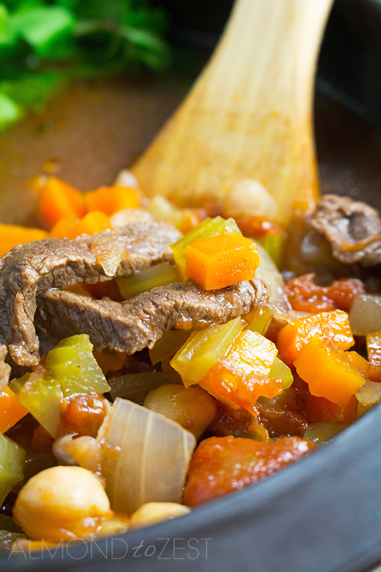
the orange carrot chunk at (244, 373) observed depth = 11.4 cm
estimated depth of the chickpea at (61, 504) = 10.2 cm
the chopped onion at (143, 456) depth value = 10.8 cm
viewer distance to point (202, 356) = 11.4 cm
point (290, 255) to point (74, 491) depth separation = 6.1 cm
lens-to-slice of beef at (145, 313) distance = 11.9 cm
